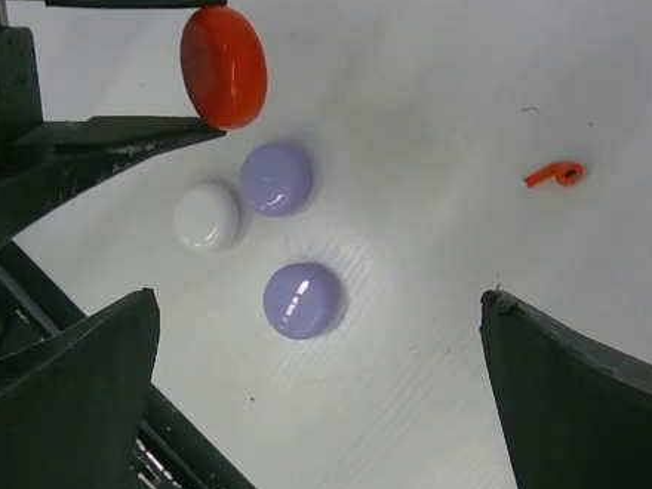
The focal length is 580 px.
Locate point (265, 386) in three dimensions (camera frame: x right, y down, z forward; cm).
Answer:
(-4.1, 9.7, 39.9)

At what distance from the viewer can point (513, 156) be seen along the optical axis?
34.2 cm

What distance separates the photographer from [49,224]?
18.59 inches

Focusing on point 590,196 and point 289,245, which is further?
point 289,245

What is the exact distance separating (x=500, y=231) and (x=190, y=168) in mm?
223

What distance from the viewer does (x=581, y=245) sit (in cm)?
32.7

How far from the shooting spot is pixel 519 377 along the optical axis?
12.0 centimetres

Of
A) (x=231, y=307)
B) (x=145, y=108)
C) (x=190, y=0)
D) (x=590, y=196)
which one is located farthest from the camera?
(x=145, y=108)

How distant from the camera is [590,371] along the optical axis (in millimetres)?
92

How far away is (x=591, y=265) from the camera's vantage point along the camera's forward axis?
32.5cm

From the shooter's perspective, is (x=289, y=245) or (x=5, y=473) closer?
(x=5, y=473)

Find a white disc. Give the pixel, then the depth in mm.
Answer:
[209,214], 404 mm

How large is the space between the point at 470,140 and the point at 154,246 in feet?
0.789

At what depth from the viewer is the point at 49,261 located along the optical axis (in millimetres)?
472

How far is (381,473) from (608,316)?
16.8cm

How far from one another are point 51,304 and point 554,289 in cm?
38.5

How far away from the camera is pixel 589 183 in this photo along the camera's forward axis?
32.7cm

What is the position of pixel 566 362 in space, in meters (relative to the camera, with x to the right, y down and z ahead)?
(0.040, 0.020, 0.097)
